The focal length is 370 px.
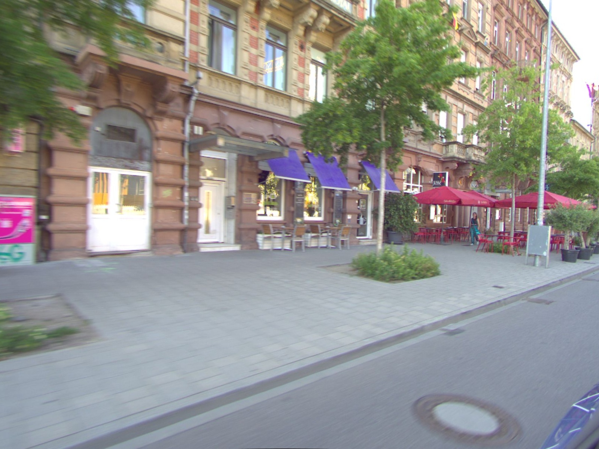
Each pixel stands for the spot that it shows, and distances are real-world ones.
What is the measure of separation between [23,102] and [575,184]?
28088 mm

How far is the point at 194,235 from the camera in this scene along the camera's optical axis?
11092mm

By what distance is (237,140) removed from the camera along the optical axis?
32.6 feet

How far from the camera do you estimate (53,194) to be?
26.9 ft

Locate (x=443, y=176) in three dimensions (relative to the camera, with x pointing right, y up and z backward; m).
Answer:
(7.53, 2.45, -19.78)

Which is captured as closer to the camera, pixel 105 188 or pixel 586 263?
pixel 105 188

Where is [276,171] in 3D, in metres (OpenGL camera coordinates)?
(-0.75, 1.64, -11.97)

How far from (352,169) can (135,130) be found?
8.88 m

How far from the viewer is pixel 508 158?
15.4m

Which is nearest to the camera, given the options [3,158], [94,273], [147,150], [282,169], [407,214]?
[94,273]

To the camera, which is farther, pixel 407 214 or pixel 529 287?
pixel 407 214

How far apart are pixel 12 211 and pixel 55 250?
1.24 m

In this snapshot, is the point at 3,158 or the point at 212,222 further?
the point at 212,222

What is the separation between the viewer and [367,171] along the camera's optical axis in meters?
16.8

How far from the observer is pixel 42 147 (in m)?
8.31

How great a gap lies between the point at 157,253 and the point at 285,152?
557 cm

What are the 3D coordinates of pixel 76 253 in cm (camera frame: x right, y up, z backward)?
(-527, -67, -860)

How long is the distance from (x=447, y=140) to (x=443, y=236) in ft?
17.6

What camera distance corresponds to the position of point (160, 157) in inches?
390

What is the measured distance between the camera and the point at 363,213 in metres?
17.6

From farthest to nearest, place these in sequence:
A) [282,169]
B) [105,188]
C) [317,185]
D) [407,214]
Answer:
[407,214] → [317,185] → [282,169] → [105,188]

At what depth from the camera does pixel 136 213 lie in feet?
32.4

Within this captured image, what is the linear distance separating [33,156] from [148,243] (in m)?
3.37
